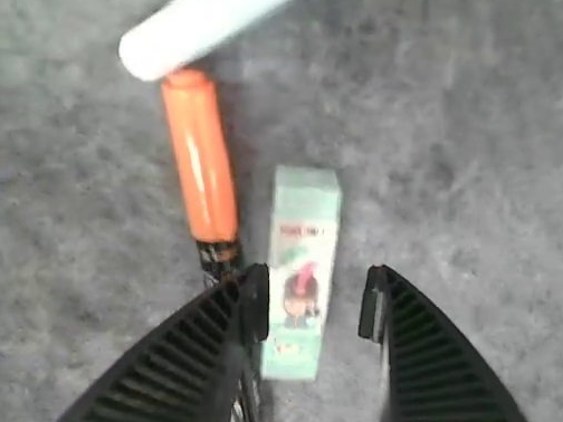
For the log: distance between point <126, 329> and the green box seen at <305, 227>?
[a] 2.9 inches
[b] 0.9 inches
[c] 1.6 inches
[d] 0.5 inches

a

Tell me the distance between the camera and the orange marker seen at <199, 168>.
[a] 3.3 inches
[b] 7.6 inches
[c] 5.0 inches

c

Point <16, 134> and point <355, 5>: which one is nearer to the camera?
[a] point <355, 5>
[b] point <16, 134>

a

